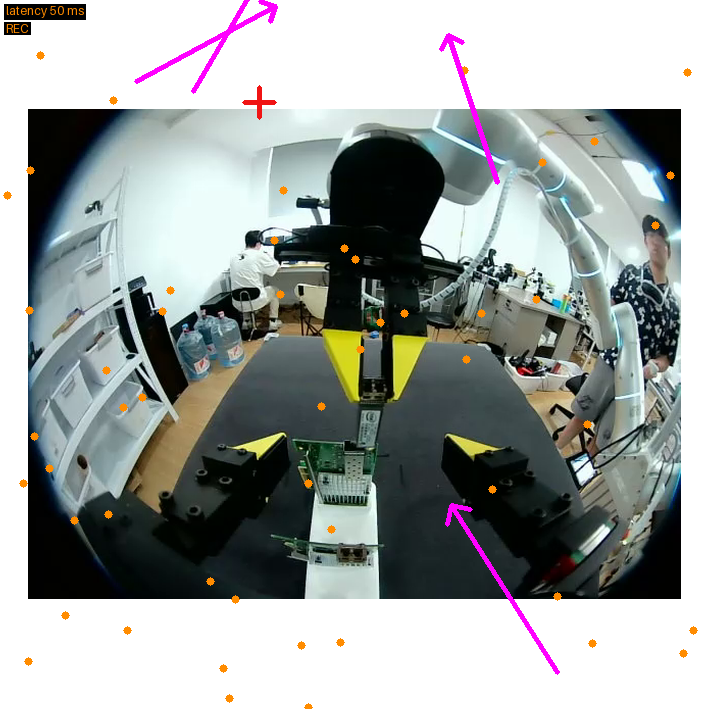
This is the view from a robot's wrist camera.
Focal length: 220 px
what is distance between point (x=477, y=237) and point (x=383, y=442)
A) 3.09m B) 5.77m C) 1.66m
A)
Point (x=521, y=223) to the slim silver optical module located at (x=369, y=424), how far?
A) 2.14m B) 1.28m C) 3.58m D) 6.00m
C)
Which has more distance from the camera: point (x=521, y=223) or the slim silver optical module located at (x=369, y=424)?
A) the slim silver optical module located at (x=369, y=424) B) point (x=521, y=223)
B)
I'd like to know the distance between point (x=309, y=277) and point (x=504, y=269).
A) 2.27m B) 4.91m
A)
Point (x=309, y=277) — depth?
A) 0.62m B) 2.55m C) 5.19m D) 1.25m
B)
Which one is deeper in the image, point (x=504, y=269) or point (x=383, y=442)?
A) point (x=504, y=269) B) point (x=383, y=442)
A)
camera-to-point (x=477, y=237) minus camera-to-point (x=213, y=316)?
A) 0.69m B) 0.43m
A)
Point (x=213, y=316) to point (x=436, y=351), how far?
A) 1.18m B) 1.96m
B)
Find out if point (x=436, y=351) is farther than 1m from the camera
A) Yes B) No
B)
